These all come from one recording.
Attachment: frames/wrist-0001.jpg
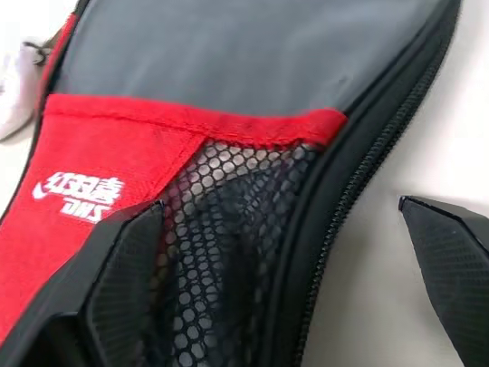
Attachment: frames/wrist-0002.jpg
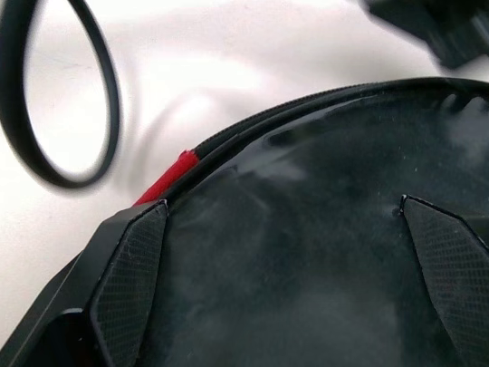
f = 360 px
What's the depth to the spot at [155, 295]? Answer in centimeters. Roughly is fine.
9 centimetres
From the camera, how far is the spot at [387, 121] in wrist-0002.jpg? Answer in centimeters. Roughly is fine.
12 centimetres
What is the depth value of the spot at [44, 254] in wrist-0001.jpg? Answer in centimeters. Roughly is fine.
11 centimetres
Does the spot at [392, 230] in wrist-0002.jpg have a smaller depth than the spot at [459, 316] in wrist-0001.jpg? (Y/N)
N
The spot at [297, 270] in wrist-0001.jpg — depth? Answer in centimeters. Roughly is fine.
8 centimetres
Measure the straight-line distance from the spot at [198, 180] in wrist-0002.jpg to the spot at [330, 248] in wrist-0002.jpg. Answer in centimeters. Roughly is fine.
4 centimetres
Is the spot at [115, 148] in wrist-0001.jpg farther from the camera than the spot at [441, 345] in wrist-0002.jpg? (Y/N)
Y
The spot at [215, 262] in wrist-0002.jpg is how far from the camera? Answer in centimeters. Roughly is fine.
10 centimetres
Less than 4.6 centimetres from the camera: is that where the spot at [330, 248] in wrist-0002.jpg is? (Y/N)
N
